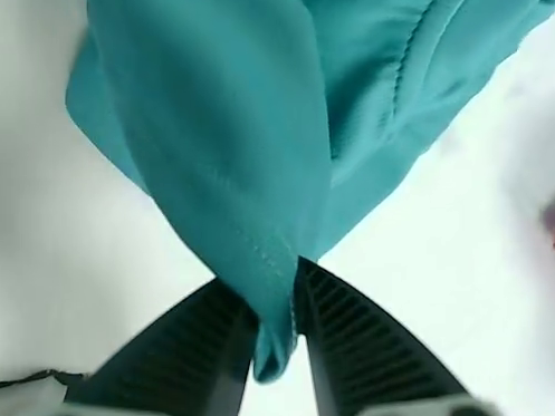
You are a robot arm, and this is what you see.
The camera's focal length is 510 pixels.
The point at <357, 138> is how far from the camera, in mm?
190 millimeters.

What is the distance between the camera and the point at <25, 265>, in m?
0.218 meters.

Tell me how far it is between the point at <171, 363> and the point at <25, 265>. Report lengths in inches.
6.0 inches.

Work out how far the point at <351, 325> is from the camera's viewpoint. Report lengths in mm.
103 millimeters.

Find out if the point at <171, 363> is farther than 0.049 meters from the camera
Yes.

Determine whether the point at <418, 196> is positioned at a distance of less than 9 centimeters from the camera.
No.

